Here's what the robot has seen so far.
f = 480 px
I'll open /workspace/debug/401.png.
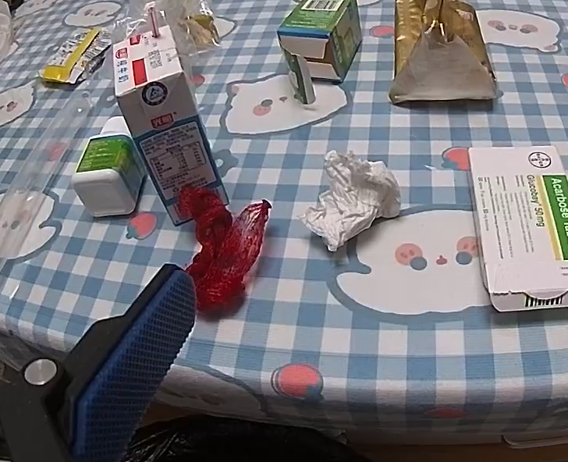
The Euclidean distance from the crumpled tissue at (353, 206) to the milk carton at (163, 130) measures 12 cm.
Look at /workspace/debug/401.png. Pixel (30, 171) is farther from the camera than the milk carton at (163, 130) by 12 cm.
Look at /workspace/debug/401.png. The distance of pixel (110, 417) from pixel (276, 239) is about 23 cm.
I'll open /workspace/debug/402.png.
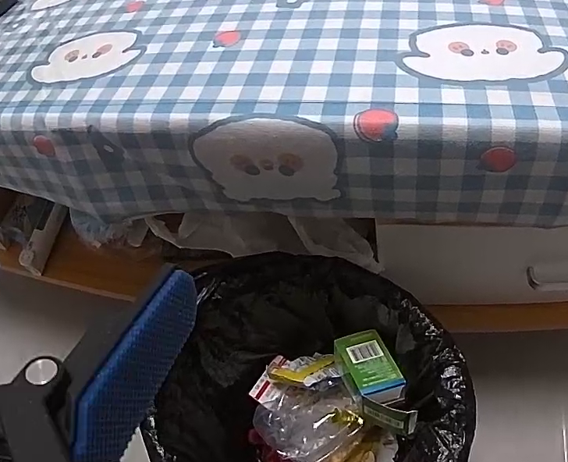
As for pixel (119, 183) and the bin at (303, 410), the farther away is the bin at (303, 410).
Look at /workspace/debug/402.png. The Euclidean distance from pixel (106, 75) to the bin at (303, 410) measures 37 cm.
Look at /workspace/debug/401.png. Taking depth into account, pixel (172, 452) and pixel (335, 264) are 28 cm apart.
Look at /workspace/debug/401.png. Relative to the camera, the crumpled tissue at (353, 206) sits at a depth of 27 cm.
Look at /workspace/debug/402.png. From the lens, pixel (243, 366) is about 55 cm away.
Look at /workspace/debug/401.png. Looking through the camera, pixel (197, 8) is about 44 cm away.
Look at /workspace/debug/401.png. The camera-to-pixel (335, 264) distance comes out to 28 cm.
